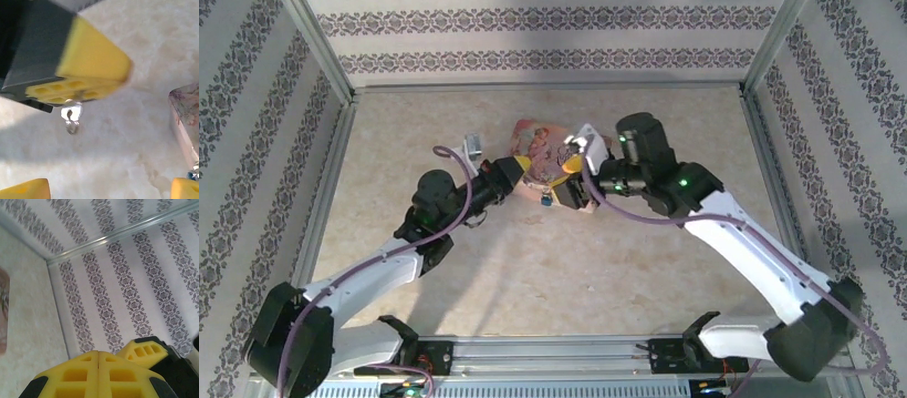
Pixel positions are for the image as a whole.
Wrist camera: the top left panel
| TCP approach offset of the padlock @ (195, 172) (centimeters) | 15.4 |
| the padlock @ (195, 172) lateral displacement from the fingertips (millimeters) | 112 right |
